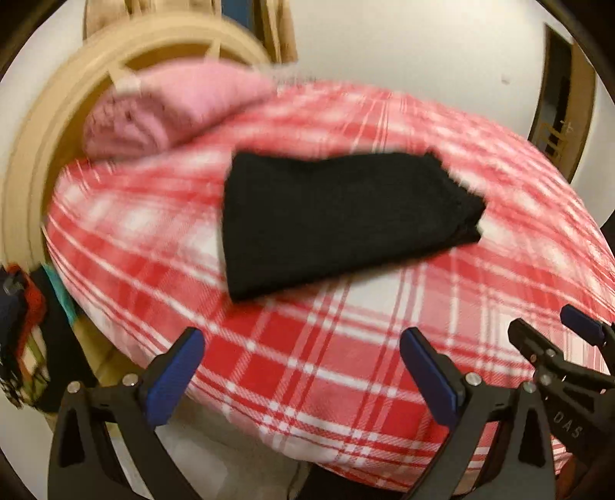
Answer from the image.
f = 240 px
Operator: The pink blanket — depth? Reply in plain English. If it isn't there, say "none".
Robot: Depth: 35.6 centimeters.
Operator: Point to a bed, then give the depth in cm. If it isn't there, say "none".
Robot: <346, 365>, 17.5 centimeters
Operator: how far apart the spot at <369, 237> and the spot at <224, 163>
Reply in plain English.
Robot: Straight line: 28.1 centimeters.
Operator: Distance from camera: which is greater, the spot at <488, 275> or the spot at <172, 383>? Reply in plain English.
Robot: I'd go with the spot at <488, 275>.
